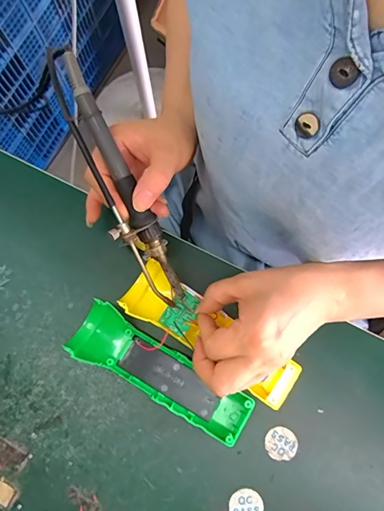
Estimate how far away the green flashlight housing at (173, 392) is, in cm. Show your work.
Opposite edges: (80, 325), (247, 419)
True span across the line of sight ~ 16.5 cm
Span in pixels = sqrt((247 - 80)**2 + (419 - 325)**2) = 192 px
Focal length ~ 380 px
Depth = focal length * true span / span in pixels = 380 * 16.5 / 192 = 32.7 cm
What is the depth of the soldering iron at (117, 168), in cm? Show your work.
Opposite edges: (51, 47), (177, 296)
True span across the line of sight ~ 21.1 cm
Span in pixels = sqrt((177 - 51)**2 + (296 - 47)**2) = 279 px
Depth = focal length * true span / span in pixels = 380 * 21.1 / 279 = 28.7 cm
